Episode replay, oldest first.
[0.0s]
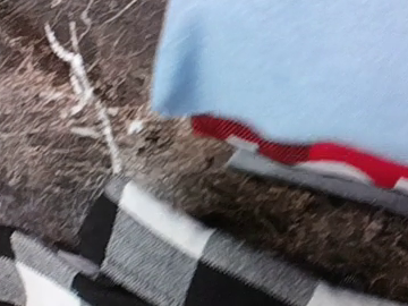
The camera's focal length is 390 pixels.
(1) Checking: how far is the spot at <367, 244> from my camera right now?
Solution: 15.9 centimeters
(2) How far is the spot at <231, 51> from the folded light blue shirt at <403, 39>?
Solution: 3.5 centimeters
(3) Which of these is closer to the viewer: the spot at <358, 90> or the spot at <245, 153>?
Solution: the spot at <358, 90>
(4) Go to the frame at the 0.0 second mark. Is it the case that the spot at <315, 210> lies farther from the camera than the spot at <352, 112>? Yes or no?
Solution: yes
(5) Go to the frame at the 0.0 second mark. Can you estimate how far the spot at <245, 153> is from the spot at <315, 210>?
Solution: 4.4 centimeters
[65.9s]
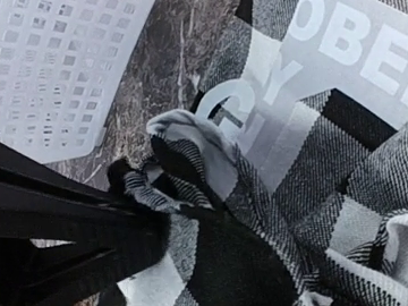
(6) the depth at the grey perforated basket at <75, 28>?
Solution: 22.0 centimeters
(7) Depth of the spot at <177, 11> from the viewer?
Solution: 22.6 centimeters
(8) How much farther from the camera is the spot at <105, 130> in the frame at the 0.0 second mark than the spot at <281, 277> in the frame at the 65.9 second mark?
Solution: 11.6 centimeters
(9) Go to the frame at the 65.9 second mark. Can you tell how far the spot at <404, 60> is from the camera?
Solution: 8.5 centimeters
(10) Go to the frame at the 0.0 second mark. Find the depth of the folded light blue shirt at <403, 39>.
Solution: 6.4 centimeters
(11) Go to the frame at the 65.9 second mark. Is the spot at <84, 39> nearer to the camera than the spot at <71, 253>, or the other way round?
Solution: the spot at <71, 253>
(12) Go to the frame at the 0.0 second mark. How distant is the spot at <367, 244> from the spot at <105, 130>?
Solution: 14.6 centimeters
